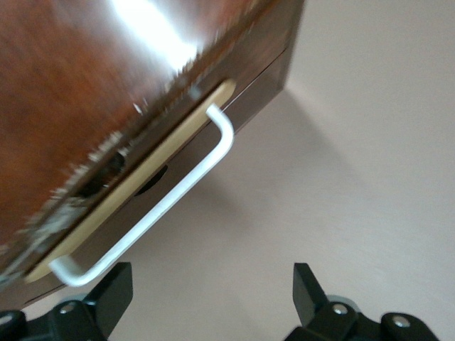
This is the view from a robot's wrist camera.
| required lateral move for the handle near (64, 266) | left |
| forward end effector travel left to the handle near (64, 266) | 27 mm |
